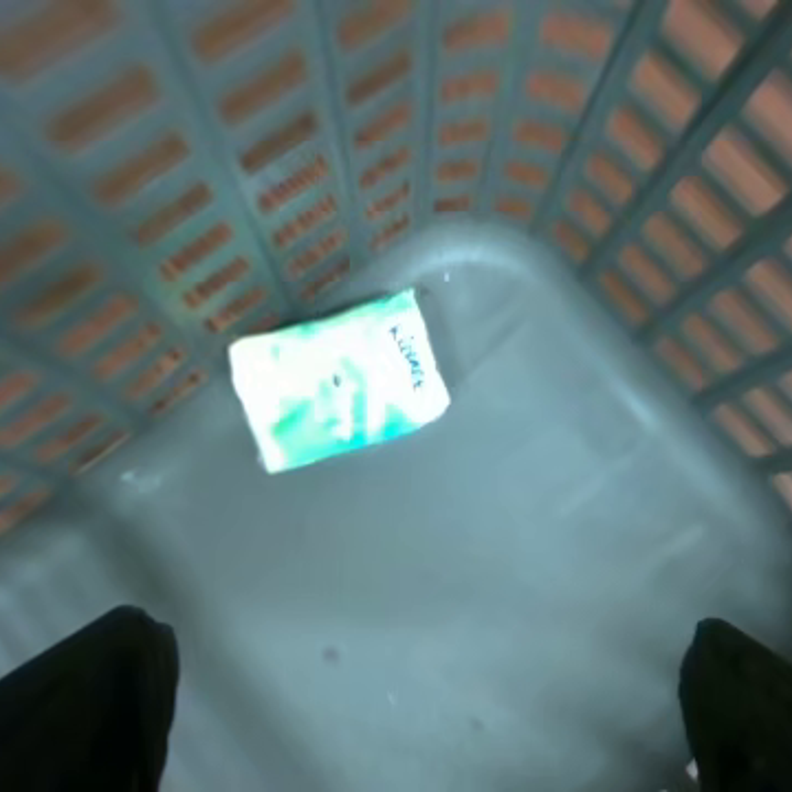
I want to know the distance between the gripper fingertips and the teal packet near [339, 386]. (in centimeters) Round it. around 18 centimeters
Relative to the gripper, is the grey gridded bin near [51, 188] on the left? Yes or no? yes
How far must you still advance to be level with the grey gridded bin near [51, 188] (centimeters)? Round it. around 9 centimeters
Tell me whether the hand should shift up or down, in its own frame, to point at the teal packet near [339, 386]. down
